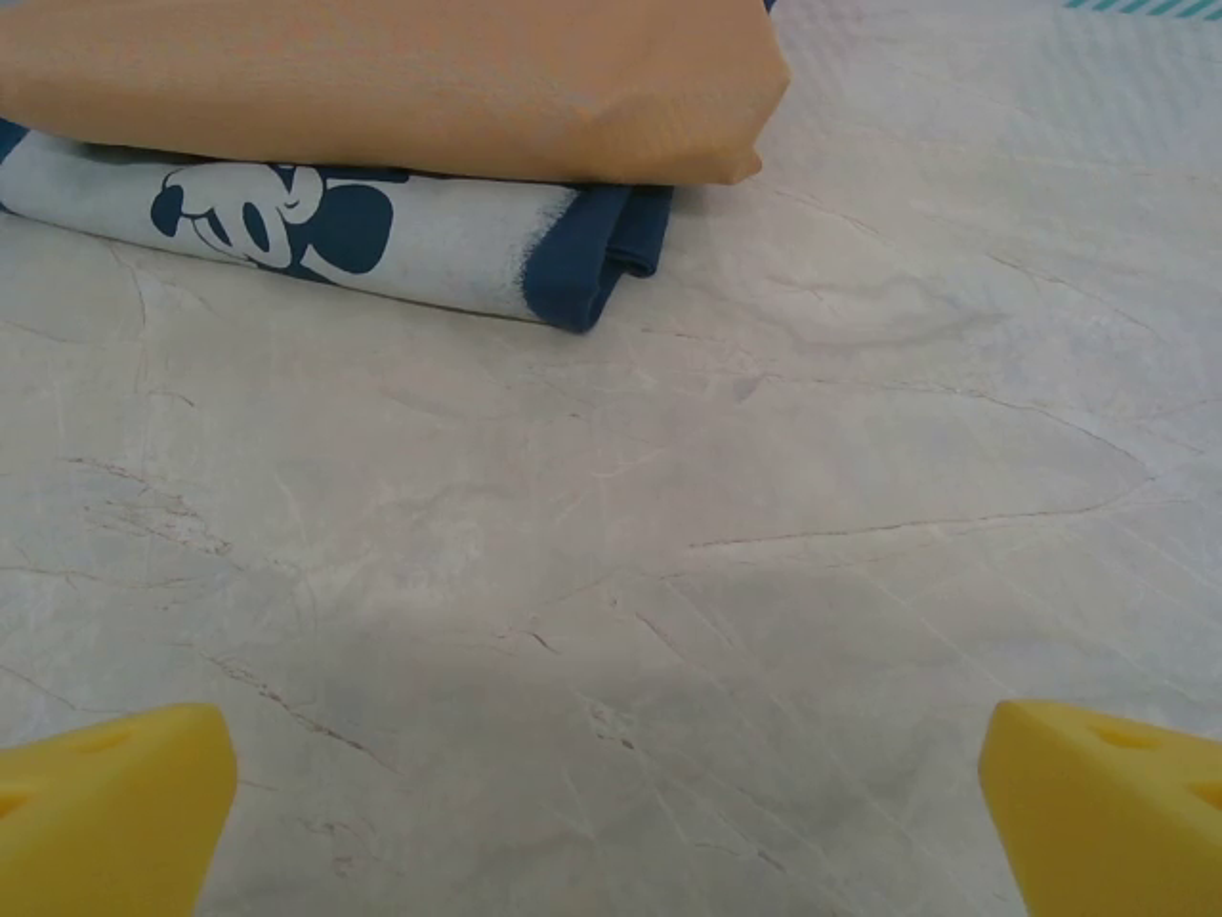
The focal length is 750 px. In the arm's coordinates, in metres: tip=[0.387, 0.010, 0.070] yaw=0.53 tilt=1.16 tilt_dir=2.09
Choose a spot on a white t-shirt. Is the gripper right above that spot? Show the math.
White t-shirt: pixel (382, 237)
Going straight down, the gripper lands at: (596, 848)
Error right in the picture ≈ -0.059 m
Error up in the picture ≈ 0.143 m
Picture right, in the arm's axes = (cos(yaw), sin(yaw)) = (cos(0.53), sin(0.53)) = (0.863, 0.506)
Picture up, in the arm's axes = (-sin(yaw), cos(yaw)) = (-0.506, 0.863)
Move = error right · picture right + error up · picture up = -0.059 · (0.863, 0.506) + 0.143 · (-0.506, 0.863) = (-0.123, 0.094) m
Target = tip + move = (0.387, 0.010) + (-0.123, 0.094) = (0.264, 0.104) m
Length of the move = √((-0.123)² + 0.094²) = 0.155 m
Lined up (within 0.02 m)? 0.155 ≥ 0.02, so no
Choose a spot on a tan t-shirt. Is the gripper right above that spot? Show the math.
Tan t-shirt: pixel (382, 75)
Going straight down, the gripper lands at: (596, 848)
Error right in the picture ≈ -0.056 m
Error up in the picture ≈ 0.165 m
Picture right, in the arm's axes = (cos(yaw), sin(yaw)) = (cos(0.53), sin(0.53)) = (0.863, 0.506)
Picture up, in the arm's axes = (-sin(yaw), cos(yaw)) = (-0.506, 0.863)
Move = error right · picture right + error up · picture up = -0.056 · (0.863, 0.506) + 0.165 · (-0.506, 0.863) = (-0.132, 0.114) m
Target = tip + move = (0.387, 0.010) + (-0.132, 0.114) = (0.255, 0.124) m
Length of the move = √((-0.132)² + 0.114²) = 0.174 m
Lined up (within 0.02 m)? 0.174 ≥ 0.02, so no
